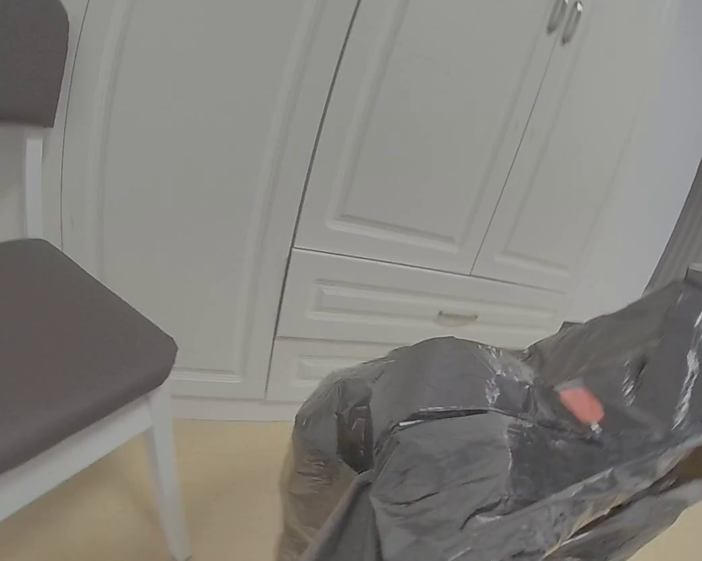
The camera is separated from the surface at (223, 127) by 508mm.
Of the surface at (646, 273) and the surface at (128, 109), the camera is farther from the surface at (646, 273).
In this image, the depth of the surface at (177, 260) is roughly 578mm.
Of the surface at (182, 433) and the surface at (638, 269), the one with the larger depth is the surface at (638, 269).
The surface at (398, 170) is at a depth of 611mm.
